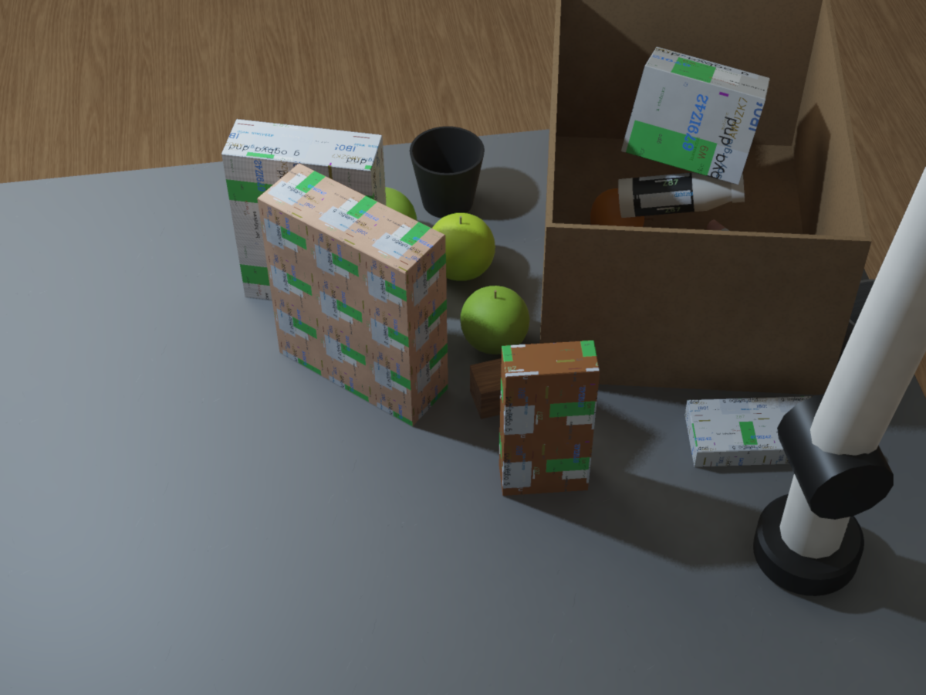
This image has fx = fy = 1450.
How far is the box located at (x=357, y=292) from where the picture was taken? Roughly is fine. Spell it out. Answer: one hundred thirty-eight centimetres
Let me know the depth of the block located at (x=486, y=387). Roughly is fine. Spell it out. Answer: one hundred forty-six centimetres
Judging from the image, how far is the point at (x=908, y=41) from the block located at (x=486, y=387)? Roughly is fine. Spell it out. Answer: one hundred eighty-eight centimetres
The point at (x=653, y=167) or the point at (x=588, y=445), farther from camera? Answer: the point at (x=653, y=167)
What's the depth to the point at (x=535, y=562)? Roughly is fine. Spell it out. Answer: one hundred thirty-seven centimetres
Out of the point at (x=601, y=285) and the point at (x=908, y=41), which one is the farther away? Answer: the point at (x=908, y=41)
Quick one: depth of the point at (x=319, y=194)? Roughly is fine. Spell it out. Answer: one hundred thirty-nine centimetres
I want to know how far the point at (x=241, y=270) is from the camera. Roughly is fine. Spell it out. Answer: one hundred fifty-seven centimetres
